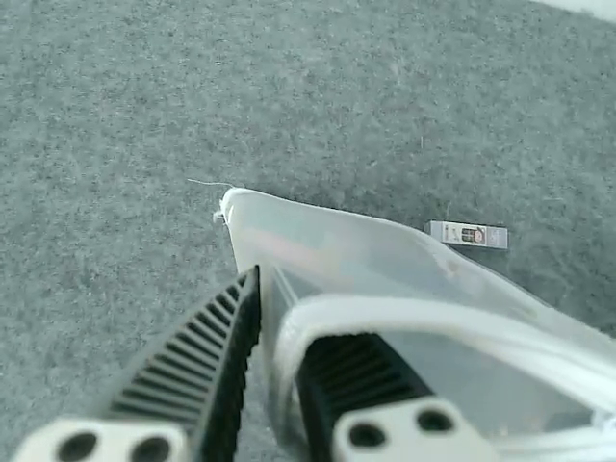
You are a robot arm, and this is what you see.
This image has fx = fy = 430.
Are the camera and the small box at (467,234) separated by more than 0.6 meters?

No

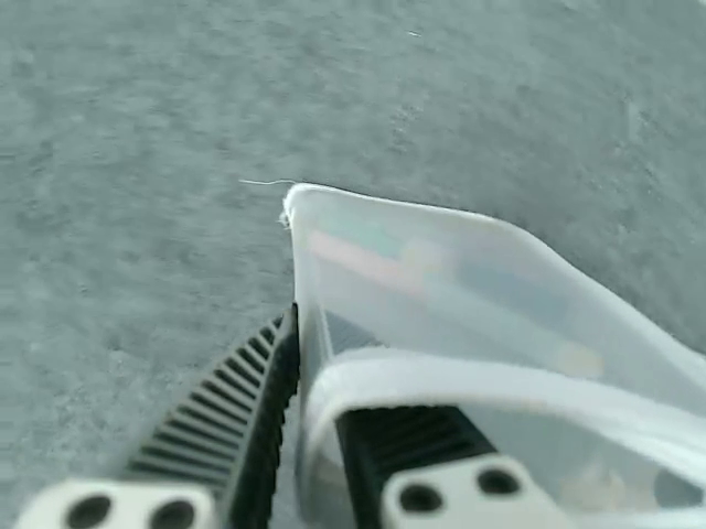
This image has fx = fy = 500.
Are the camera and the spot at pixel (431,482) separated by more than 0.051 meters?

Yes

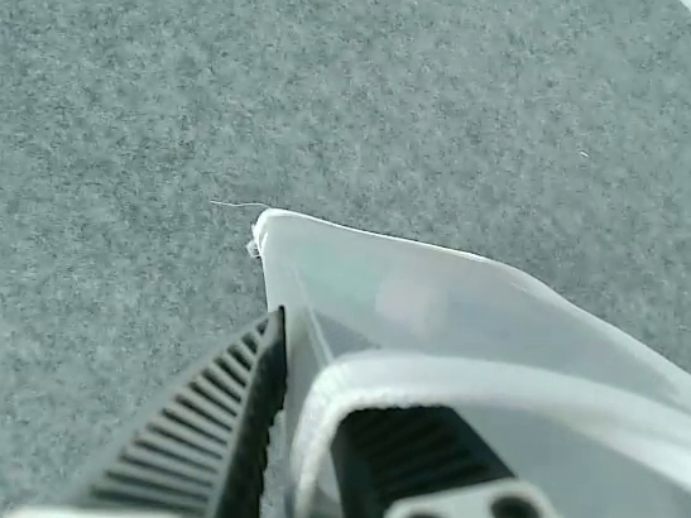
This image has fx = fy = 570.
Are the camera and the spot at pixel (81,403) separated by more than 0.2 meters?

Yes

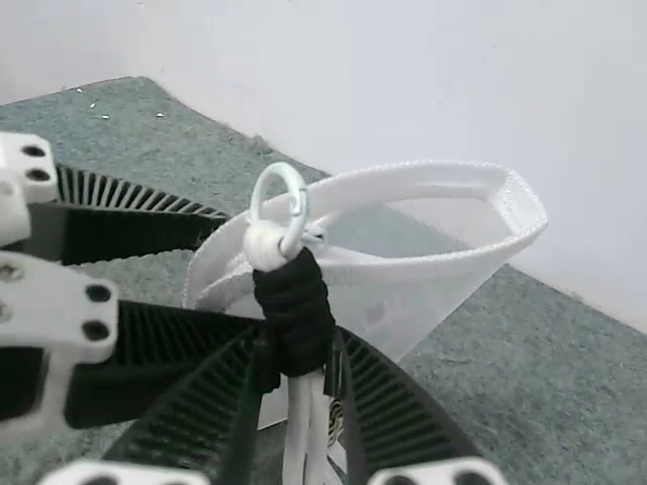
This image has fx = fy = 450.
Are the camera and the spot at pixel (614,74) separated by more than 0.17 meters?

Yes

